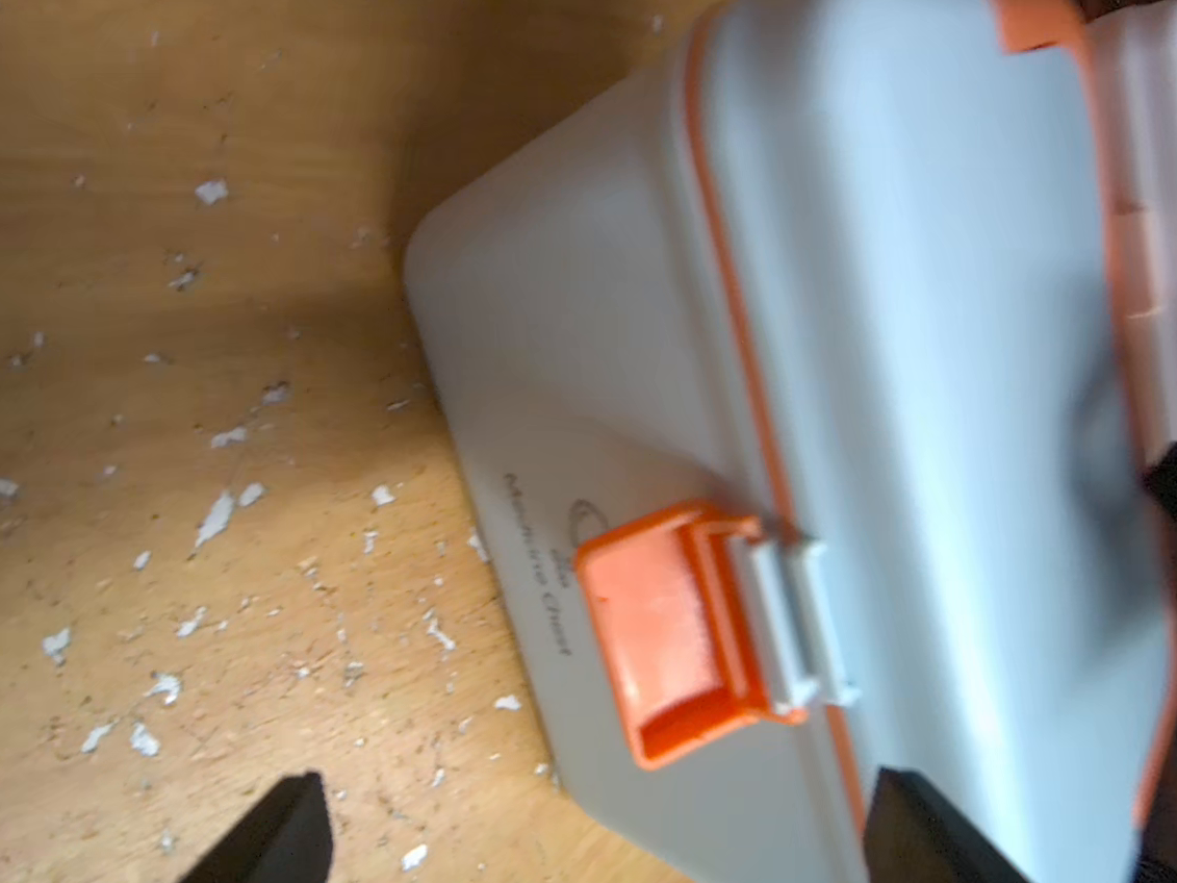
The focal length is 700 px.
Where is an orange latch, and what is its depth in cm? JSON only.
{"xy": [668, 607], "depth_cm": 14.5}
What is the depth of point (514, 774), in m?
0.240
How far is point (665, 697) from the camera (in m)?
0.146
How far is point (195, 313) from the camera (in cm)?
18.4
